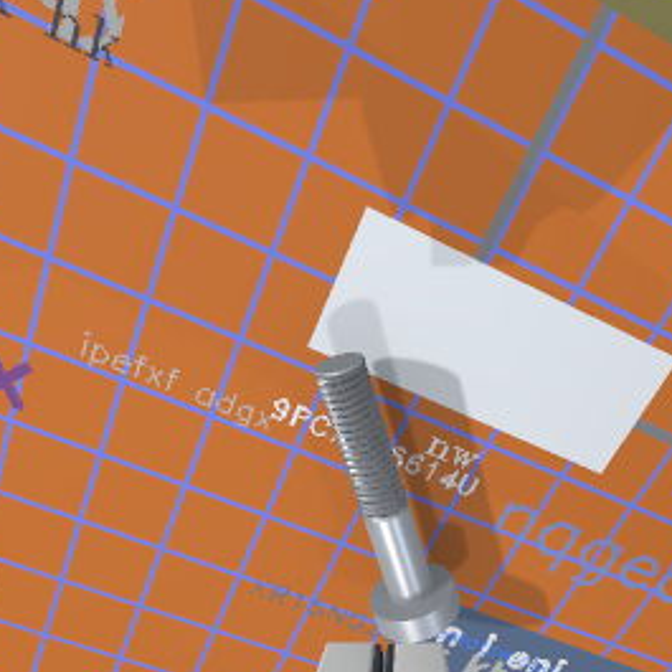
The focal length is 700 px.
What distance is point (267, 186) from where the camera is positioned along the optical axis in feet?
0.687

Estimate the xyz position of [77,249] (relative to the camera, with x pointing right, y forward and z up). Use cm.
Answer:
(-7.3, 22.1, 2.2)

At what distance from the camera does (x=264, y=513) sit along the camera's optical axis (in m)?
0.244

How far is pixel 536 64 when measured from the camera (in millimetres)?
192

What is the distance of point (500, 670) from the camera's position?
0.258m

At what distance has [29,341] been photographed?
0.760ft

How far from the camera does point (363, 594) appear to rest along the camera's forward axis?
0.827 feet

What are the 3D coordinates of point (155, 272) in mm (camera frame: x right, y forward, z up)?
(-51, 221, 16)

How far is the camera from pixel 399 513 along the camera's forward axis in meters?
0.215

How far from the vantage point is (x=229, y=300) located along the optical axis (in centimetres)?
22.1
